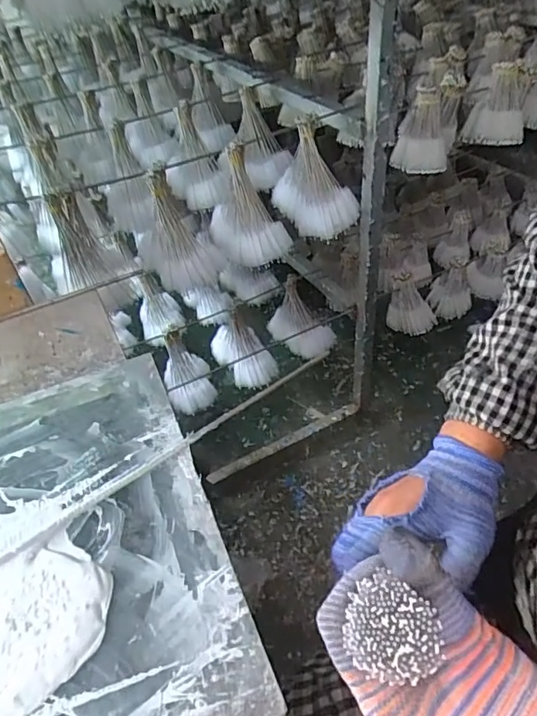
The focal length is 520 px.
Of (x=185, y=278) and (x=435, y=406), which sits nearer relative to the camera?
(x=185, y=278)

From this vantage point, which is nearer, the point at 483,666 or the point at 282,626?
the point at 483,666

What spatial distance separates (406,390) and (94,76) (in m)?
1.173

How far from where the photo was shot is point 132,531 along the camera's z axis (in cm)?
39.4

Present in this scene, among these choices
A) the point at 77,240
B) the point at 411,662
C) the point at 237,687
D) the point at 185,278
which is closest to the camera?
the point at 411,662

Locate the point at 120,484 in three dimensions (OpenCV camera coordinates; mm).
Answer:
(-120, 102, 420)

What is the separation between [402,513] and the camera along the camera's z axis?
0.368 m

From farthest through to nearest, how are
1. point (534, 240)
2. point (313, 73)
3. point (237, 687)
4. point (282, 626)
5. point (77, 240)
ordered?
1. point (313, 73)
2. point (282, 626)
3. point (77, 240)
4. point (534, 240)
5. point (237, 687)

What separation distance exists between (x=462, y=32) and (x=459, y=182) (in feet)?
1.246

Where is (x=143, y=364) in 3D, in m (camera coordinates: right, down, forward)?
(-0.127, 0.007, 0.528)

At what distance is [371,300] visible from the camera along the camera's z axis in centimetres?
105.9

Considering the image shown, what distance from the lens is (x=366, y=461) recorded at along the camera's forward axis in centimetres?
122.8

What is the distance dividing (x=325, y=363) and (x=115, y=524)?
1098 mm

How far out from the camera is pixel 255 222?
0.881m

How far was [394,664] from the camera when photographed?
215 millimetres

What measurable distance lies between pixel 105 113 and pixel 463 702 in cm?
143.0

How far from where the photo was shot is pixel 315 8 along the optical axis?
58.64 inches

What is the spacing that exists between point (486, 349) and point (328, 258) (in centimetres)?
89.7

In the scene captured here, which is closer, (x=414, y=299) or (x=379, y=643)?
(x=379, y=643)

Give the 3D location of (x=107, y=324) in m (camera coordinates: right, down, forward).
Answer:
(-0.183, -0.038, 0.588)

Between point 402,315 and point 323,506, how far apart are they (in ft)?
1.514

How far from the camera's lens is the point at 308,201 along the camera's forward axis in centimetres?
93.9

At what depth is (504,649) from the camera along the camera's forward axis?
0.236 meters
